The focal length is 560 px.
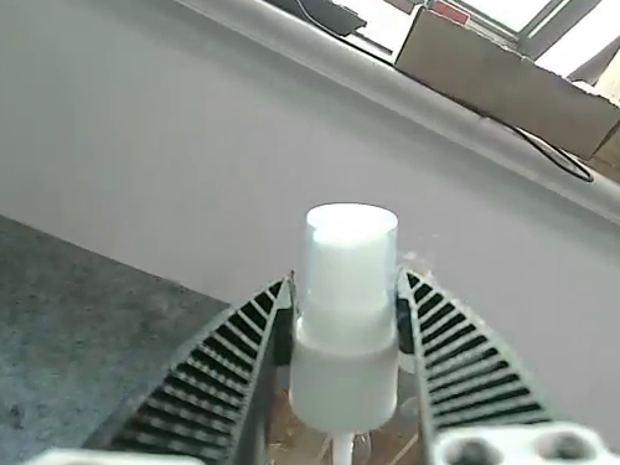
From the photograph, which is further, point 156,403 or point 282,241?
point 282,241

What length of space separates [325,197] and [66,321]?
0.225 metres

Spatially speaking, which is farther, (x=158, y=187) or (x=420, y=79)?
(x=158, y=187)

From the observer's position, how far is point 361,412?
0.130 meters

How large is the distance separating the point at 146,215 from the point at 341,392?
0.404m

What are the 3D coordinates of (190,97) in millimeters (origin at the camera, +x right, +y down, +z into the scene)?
(-96, -109, 454)

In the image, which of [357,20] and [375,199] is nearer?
[357,20]

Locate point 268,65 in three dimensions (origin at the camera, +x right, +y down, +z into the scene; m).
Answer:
(-0.033, -0.132, 0.440)

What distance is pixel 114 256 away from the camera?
0.516m

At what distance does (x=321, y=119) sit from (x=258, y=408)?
38.1 cm

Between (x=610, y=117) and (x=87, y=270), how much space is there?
1.455ft

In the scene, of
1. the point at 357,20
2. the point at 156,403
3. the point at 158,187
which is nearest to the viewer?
the point at 156,403

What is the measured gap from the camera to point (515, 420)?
7.9 cm

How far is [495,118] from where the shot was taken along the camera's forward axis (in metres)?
0.439

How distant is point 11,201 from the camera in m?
0.492

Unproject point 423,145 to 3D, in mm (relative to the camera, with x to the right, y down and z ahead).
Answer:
(96, -74, 469)

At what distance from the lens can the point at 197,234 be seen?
1.668 feet

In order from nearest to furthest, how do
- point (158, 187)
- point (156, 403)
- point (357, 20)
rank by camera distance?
point (156, 403) < point (357, 20) < point (158, 187)

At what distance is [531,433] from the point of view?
72mm

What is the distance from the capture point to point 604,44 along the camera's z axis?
2.496ft

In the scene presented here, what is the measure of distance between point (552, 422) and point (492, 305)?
492 mm

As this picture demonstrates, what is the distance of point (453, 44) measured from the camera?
0.415 m

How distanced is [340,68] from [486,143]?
0.132 meters
